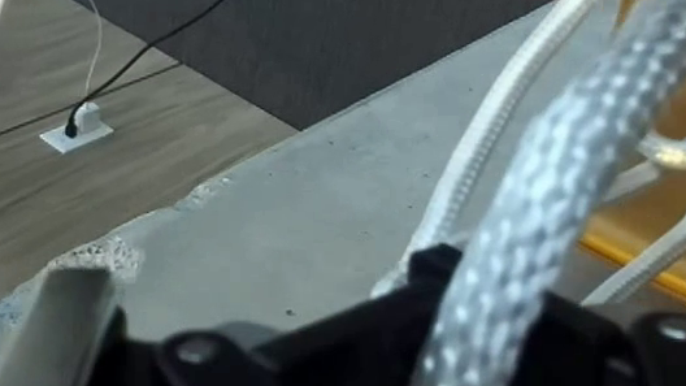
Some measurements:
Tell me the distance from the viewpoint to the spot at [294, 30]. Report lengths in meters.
2.245 m, roughly.
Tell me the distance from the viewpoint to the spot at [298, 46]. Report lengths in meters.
2.255 m, roughly.
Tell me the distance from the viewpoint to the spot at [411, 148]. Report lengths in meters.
1.077 m, roughly.
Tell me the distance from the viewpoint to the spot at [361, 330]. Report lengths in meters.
0.136 m, roughly.
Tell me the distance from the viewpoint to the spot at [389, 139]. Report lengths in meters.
1.087 m, roughly.
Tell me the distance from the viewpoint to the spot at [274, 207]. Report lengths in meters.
0.957 m, roughly.
